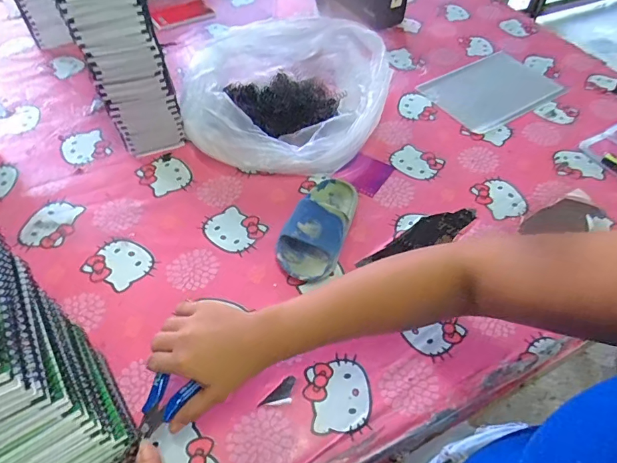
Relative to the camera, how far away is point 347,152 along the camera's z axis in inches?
26.38

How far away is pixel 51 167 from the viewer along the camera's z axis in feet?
2.254

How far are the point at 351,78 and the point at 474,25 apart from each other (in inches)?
18.11

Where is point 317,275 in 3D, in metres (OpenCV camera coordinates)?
(0.012, 0.057, 0.547)

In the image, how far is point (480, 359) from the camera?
19.70 inches

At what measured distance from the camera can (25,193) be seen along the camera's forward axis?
2.140 feet

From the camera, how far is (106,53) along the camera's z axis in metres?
0.571

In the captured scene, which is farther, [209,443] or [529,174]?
[529,174]

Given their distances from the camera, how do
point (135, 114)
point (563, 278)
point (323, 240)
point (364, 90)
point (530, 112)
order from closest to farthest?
point (563, 278) < point (323, 240) < point (135, 114) < point (364, 90) < point (530, 112)

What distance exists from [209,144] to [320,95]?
252mm

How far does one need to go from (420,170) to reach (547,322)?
405 millimetres

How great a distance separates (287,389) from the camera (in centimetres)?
47.5

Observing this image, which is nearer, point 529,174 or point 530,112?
point 529,174

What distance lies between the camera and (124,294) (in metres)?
0.548

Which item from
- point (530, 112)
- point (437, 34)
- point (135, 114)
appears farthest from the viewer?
point (437, 34)

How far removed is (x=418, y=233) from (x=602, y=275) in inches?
12.84

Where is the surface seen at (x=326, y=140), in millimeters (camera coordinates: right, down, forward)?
(28, -141, 659)

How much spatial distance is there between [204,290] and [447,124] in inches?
20.63

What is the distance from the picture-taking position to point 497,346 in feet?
1.665

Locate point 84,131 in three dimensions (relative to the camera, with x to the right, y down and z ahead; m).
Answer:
(-0.378, -0.169, 0.730)

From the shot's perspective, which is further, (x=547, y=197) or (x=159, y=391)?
(x=547, y=197)

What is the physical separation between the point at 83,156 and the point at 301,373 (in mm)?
503

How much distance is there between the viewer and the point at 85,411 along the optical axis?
0.317m
